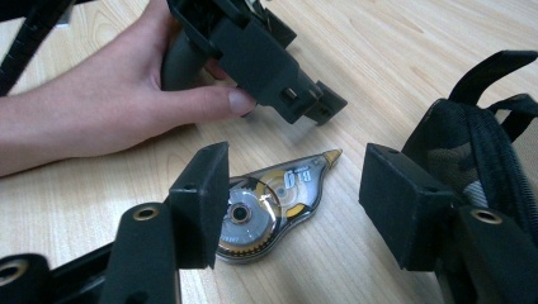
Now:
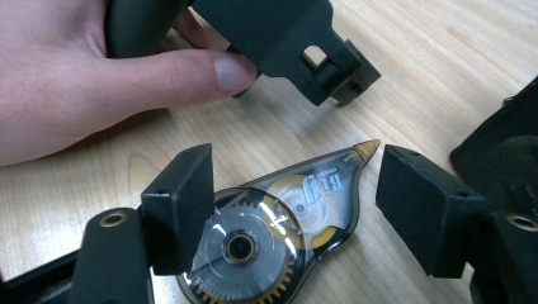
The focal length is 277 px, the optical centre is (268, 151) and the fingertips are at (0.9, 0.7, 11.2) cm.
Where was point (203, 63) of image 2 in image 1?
[222, 95]
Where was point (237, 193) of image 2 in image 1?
[240, 180]
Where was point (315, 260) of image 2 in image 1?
[288, 224]
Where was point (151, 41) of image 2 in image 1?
[189, 79]
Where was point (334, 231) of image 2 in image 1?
[302, 206]
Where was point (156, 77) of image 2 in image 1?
[192, 103]
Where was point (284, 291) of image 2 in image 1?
[266, 242]
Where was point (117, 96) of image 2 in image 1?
[168, 115]
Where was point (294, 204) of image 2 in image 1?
[277, 188]
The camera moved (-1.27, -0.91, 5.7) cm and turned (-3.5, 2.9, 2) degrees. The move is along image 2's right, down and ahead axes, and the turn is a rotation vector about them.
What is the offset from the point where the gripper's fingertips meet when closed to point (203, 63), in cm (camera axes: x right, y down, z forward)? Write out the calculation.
Match in image 1: (222, 95)
Lens distortion: small
Corrected for the turn = (222, 95) rotated by (3.5, -2.9, -2) degrees = (204, 78)
Parallax in y = 78 - 63 = 15 px
Pixels from centre = 78 - 151 = -73 px
Depth = (focal length * move down - pixels from centre * move ahead) / parallax = (277 * (-0.91) - (-73) * 5.7) / 15 = (-252.07 - (-416.1)) / 15 = 164.03 / 15 = 10.9 cm
Right of the camera = (x - centre x) * depth / focal length = (203 - 268) * 10.9 / 277 = -2.6 cm
Down from the camera = (y - centre y) * depth / focal length = (63 - 151) * 10.9 / 277 = -3.5 cm
Offset = (right, down, depth) - fingertips = (-2.6, -3.5, 10.9) - (0.9, 0.7, 11.2) = (-3.5, -4.2, -0.3) cm
Between the fingers? no
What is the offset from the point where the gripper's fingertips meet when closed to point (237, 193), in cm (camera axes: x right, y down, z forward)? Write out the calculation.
Match in image 1: (240, 180)
Lens distortion: small
Corrected for the turn = (240, 180) rotated by (3.5, -2.9, -2) degrees = (227, 164)
Parallax in y = 164 - 193 = -29 px
Pixels from centre = 164 - 151 = 13 px
Depth = (focal length * move down - pixels from centre * move ahead) / parallax = (277 * (-0.91) - 13 * 5.7) / (-29) = (-252.07 - 74.1) / (-29) = -326.17 / (-29) = 11.2 cm
Right of the camera = (x - centre x) * depth / focal length = (237 - 268) * 11.2 / 277 = -1.3 cm
Down from the camera = (y - centre y) * depth / focal length = (193 - 151) * 11.2 / 277 = 1.7 cm
Offset = (right, down, depth) - fingertips = (-1.3, 1.7, 11.2) - (0.9, 0.7, 11.2) = (-2.2, 1.0, 0.0) cm
Between the fingers? maybe
